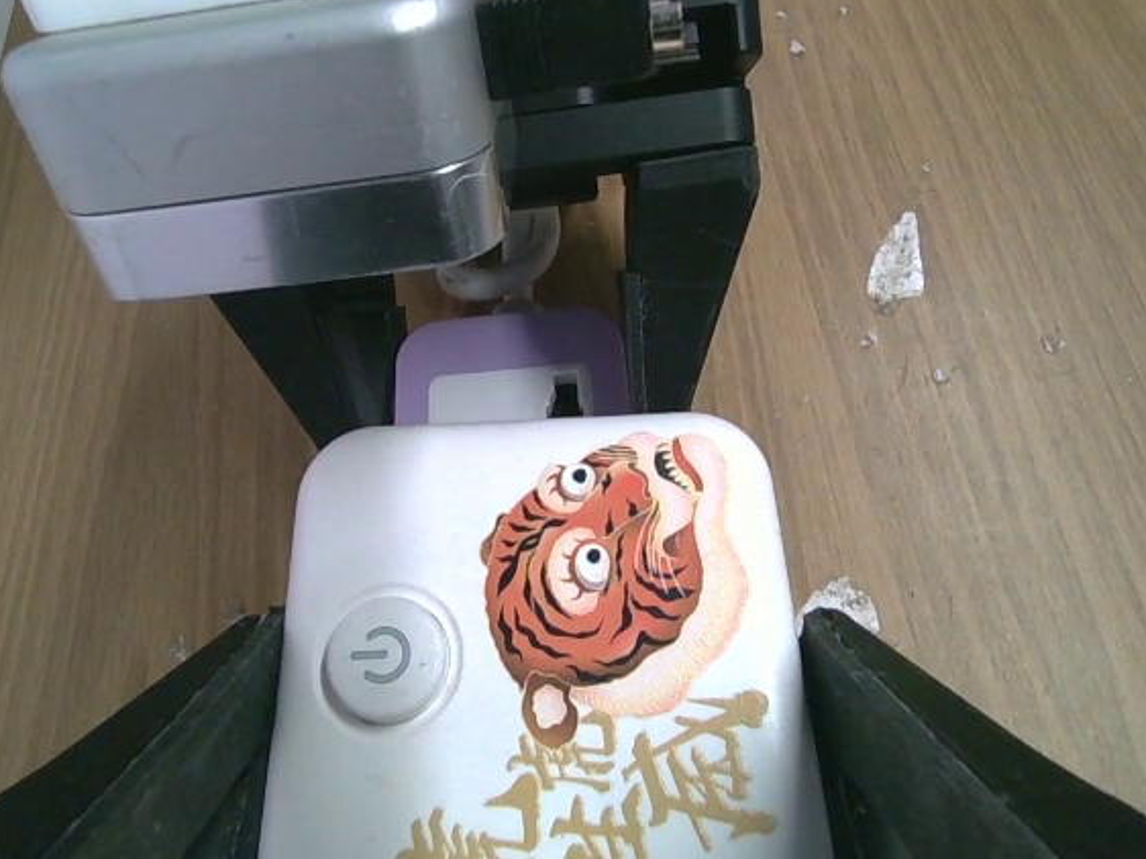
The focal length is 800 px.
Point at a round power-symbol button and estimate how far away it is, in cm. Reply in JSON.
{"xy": [388, 660], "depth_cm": 8.2}
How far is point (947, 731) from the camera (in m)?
0.06
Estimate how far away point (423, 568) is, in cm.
8.7
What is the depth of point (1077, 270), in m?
0.20
